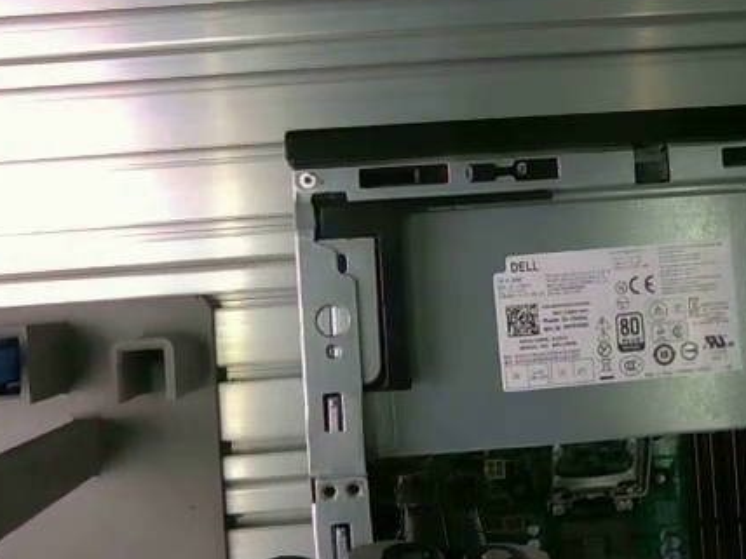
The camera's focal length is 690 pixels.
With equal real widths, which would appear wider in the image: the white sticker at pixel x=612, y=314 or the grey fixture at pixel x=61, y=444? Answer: The white sticker
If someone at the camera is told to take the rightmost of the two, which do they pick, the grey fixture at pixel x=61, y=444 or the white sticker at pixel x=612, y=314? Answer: The white sticker
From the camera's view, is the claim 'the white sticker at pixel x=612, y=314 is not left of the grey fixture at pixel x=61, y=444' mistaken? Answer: No
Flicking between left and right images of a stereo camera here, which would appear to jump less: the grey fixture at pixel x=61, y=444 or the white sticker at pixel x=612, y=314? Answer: The grey fixture
